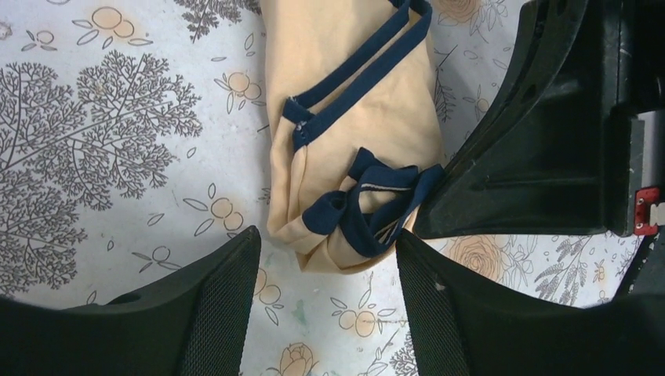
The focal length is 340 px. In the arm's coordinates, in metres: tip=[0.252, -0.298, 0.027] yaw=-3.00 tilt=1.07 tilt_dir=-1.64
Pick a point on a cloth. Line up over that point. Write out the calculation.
Cloth: pixel (354, 121)
Where the gripper would land: (329, 234)
Offset right in the image ≈ 0.012 m
Offset up in the image ≈ 0.054 m
Image right, in the arm's axes = (cos(yaw), sin(yaw)) = (cos(-3.00), sin(-3.00)) = (-0.990, -0.141)
Image up, in the arm's axes = (-sin(yaw), cos(yaw)) = (0.141, -0.990)
Move = offset right · image right + offset up · image up = 0.012 · (-0.990, -0.141) + 0.054 · (0.141, -0.990) = (-0.004, -0.055) m
Target = tip + move = (0.252, -0.298) + (-0.004, -0.055) = (0.248, -0.353) m
Distance to move = √((-0.004)² + (-0.055)²) = 0.055 m
Lined up before moving (within 0.02 m)? 0.055 ≥ 0.02, so no
